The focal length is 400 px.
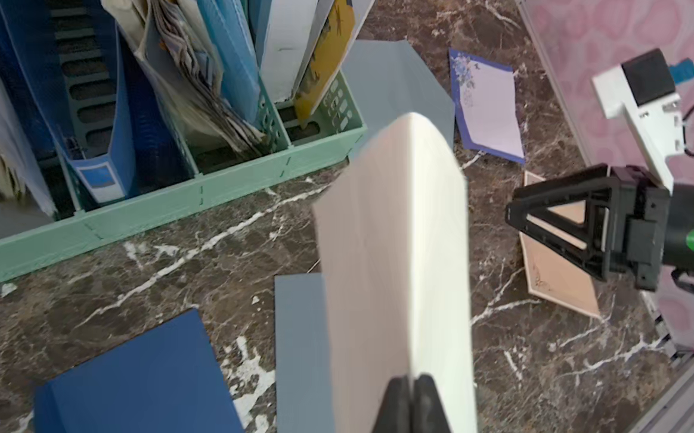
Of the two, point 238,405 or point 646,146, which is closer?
point 646,146

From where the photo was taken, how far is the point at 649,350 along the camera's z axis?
0.580 m

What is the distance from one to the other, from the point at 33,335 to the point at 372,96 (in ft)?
1.293

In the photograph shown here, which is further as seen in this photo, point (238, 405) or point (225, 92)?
point (238, 405)

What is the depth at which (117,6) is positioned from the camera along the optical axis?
0.687 ft

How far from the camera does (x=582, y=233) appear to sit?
0.862ft

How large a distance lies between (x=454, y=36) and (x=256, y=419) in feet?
1.781

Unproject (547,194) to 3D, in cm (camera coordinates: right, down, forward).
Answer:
(15.4, -1.5, 28.6)

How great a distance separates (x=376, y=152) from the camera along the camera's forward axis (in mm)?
107

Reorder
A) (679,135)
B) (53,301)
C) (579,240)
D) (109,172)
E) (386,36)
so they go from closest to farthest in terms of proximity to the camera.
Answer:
(679,135) < (579,240) < (109,172) < (53,301) < (386,36)

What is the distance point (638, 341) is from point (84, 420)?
27.02 inches

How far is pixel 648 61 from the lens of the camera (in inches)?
8.65

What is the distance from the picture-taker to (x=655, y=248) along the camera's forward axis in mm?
227

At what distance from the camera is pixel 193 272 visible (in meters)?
0.422

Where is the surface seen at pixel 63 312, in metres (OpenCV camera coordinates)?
(-0.231, 0.072, 0.390)

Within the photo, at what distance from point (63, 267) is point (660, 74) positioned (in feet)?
1.594

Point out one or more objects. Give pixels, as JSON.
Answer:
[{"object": "letter paper", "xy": [392, 248]}]

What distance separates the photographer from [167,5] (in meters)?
0.223
